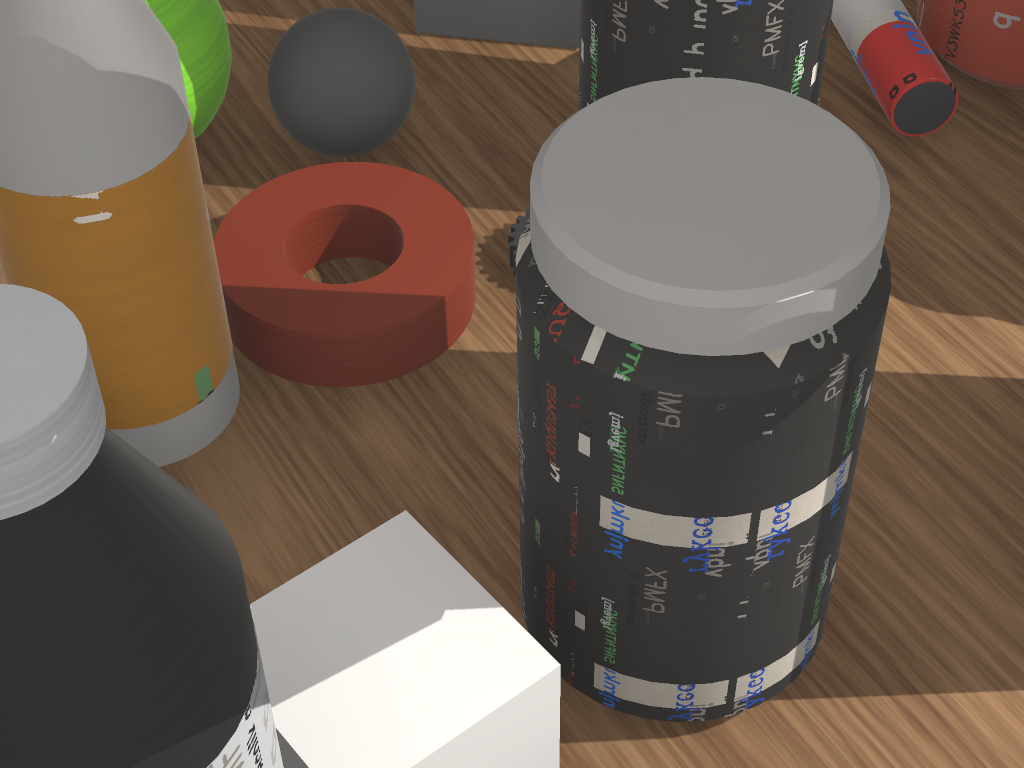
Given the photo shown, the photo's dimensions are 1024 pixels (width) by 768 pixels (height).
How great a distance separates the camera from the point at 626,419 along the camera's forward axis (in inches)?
11.75

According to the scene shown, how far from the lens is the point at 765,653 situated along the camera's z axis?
0.349 m

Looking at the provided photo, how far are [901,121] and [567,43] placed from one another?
0.356 feet

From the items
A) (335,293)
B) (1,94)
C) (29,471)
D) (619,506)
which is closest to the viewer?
(29,471)

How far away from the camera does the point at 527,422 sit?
1.075 feet

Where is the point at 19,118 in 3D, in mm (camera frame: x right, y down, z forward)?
(-100, -54, 346)

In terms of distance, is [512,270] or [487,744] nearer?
[487,744]

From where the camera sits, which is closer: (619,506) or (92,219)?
(619,506)

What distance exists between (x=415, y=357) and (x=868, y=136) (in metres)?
0.163

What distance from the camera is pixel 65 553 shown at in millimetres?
220

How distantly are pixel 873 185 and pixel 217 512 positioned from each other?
0.187m

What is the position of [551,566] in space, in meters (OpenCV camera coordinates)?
(0.008, 0.037, 0.345)

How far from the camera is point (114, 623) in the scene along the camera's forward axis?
0.742 feet

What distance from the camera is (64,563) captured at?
8.67 inches

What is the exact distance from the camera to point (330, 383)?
0.438 metres

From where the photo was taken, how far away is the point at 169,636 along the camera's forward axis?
9.17 inches

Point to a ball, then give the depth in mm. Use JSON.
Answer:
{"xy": [341, 82], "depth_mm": 474}
